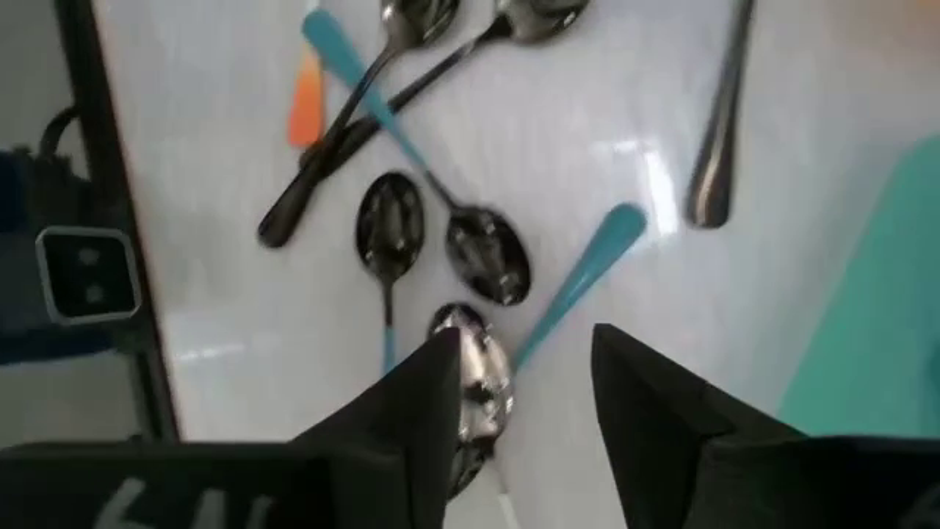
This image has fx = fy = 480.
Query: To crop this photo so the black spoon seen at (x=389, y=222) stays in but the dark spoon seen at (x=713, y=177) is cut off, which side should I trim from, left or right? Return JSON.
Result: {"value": "right"}
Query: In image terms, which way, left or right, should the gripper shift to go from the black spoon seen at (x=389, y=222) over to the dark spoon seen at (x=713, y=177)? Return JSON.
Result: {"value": "right"}
